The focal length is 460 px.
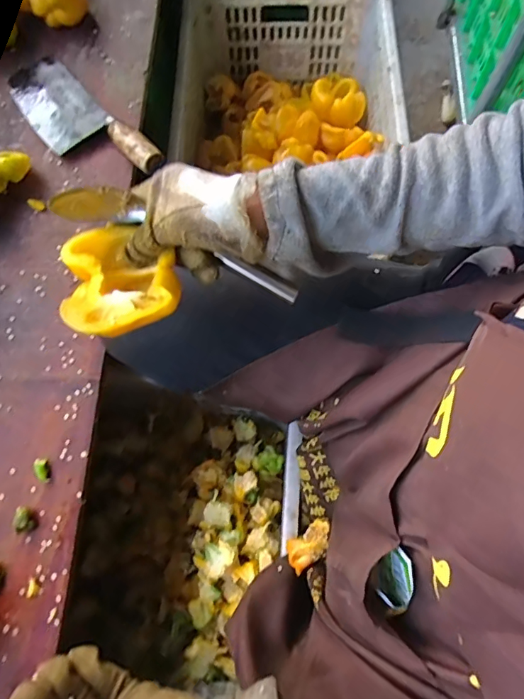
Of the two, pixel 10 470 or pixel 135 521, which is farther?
pixel 135 521

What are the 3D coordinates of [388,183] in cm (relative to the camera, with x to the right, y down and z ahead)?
(8.9, -11.8, 32.2)

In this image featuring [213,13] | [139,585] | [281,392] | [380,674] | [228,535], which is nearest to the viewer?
[380,674]

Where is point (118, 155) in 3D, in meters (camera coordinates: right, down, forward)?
(-0.183, -0.248, 0.586)

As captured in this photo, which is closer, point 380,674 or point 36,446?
point 380,674

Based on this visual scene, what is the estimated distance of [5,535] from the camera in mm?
445

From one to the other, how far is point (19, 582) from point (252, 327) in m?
0.320

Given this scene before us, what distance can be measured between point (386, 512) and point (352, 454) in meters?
0.067

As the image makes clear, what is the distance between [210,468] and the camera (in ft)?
2.030

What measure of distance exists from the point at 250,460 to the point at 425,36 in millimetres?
1223

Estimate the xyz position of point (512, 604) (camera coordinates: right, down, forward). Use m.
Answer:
(0.115, 0.117, 0.212)

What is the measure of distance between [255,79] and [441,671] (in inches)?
40.29

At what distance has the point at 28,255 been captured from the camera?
547 millimetres

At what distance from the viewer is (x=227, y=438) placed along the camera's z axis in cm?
68.8

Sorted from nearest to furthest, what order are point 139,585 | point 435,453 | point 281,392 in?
point 435,453, point 281,392, point 139,585

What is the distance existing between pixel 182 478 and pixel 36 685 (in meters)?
0.317

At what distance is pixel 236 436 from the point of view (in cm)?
69.6

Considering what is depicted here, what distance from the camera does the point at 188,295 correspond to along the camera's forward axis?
401 millimetres

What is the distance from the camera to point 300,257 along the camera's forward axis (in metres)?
0.347

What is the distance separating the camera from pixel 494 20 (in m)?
0.735

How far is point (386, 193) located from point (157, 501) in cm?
50.8

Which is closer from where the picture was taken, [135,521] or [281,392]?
[281,392]

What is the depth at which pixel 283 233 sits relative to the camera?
331 mm
